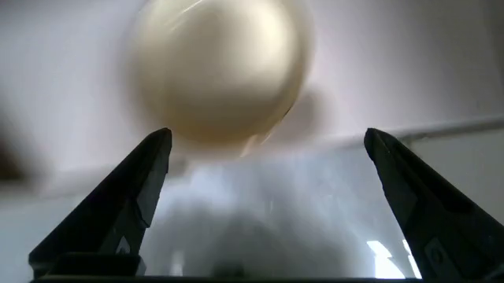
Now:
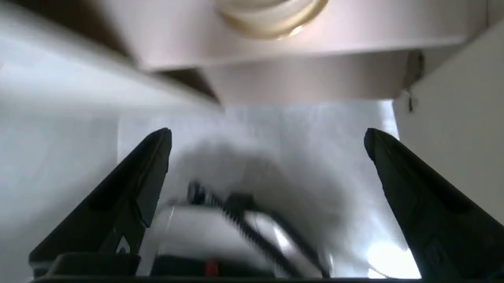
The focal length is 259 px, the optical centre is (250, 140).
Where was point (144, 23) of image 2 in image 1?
[48, 127]
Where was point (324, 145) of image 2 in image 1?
[312, 195]
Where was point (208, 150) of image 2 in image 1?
[182, 215]
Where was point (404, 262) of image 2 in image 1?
out of view
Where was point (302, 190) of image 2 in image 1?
[296, 249]
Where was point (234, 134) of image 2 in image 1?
[209, 194]
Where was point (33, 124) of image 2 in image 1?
out of view
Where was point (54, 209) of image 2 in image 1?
out of view
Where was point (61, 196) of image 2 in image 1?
out of view
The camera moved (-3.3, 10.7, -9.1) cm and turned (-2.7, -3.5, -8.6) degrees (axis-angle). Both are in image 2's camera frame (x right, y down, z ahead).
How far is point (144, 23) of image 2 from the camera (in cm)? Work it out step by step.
Match in image 1: (48, 127)
Lens distortion: small
Without the rotation = (48, 127) rotated by (2.7, 3.5, 8.6) degrees = (76, 88)
Shift in x = 76 - 144 = -68 px
Pixels from centre = 76 - 250 = -174 px
Depth = (focal length · move right - pixels from centre · move ahead) / shift = (259 · (-3.3) - (-174) · (-9.1)) / (-68) = (-854.7 - 1583.4) / (-68) = -2438.1 / (-68) = 35.9 cm
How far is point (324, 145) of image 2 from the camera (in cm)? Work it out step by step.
Match in image 1: (312, 195)
Lens distortion: small
Without the rotation = (312, 195) rotated by (2.7, 3.5, 8.6) degrees = (320, 193)
Shift in y = 193 - 145 = 48 px
Pixels from centre = 193 - 140 = 53 px
Depth = (focal length · move down - pixels from centre · move ahead) / shift = (259 · 10.7 - 53 · (-9.1)) / 48 = (2771.3 - (-482.3)) / 48 = 3253.6 / 48 = 67.8 cm
